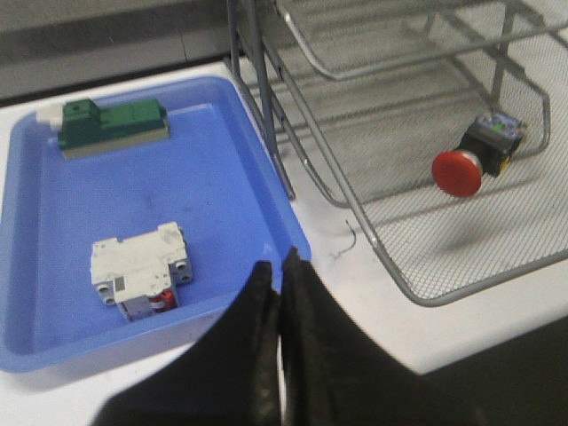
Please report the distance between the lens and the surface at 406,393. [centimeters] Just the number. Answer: 6.2
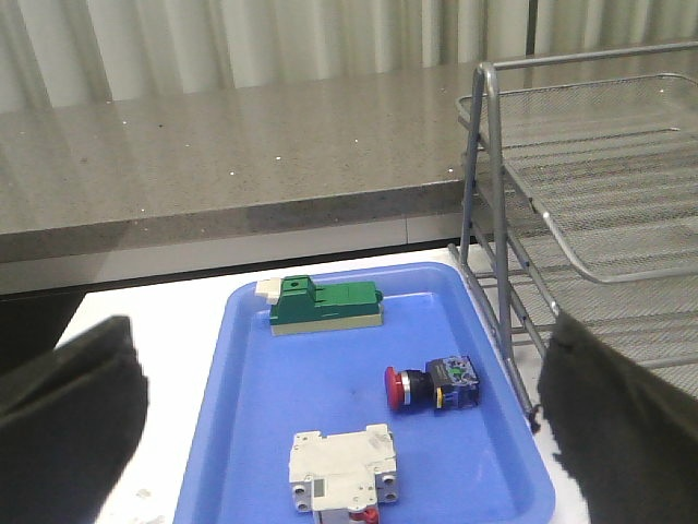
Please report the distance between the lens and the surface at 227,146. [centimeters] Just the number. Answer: 85.1
